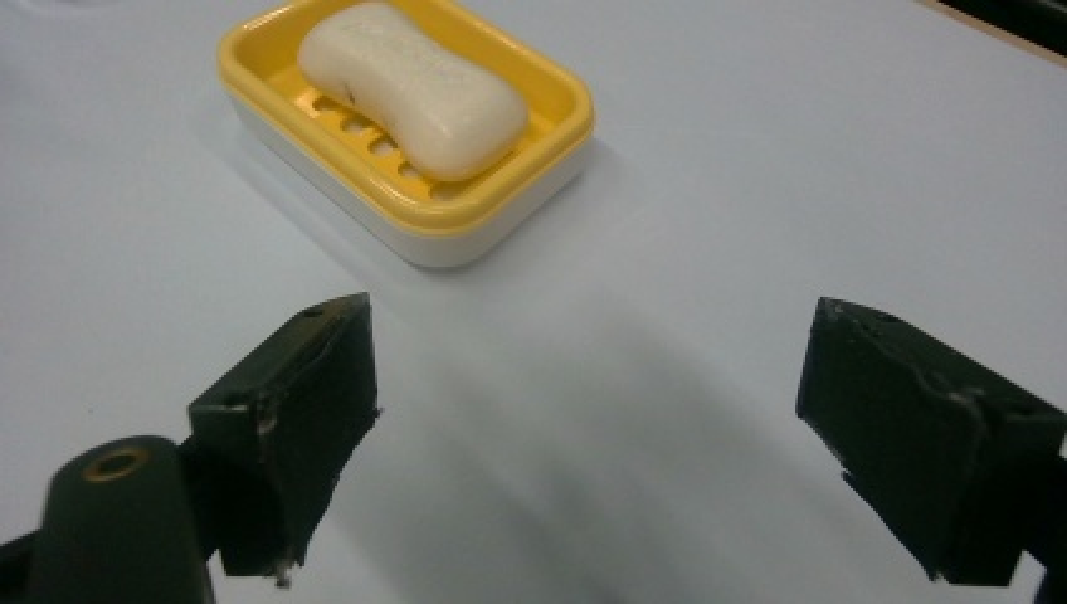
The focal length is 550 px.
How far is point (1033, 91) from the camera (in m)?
0.29
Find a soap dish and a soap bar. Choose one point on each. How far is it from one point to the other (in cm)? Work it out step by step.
Soap dish: at (434, 220), depth ≈ 17.2 cm
Soap bar: at (446, 106), depth ≈ 18.8 cm
Offset across the image ≈ 4.2 cm
Depth offset = 18.8 − 17.2 = 1.6 cm
Total distance = √(offset across the image² + depth offset²) = √(4.2² + 1.6²) = 4.5 cm
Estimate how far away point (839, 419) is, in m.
0.09
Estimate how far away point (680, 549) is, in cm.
16.1
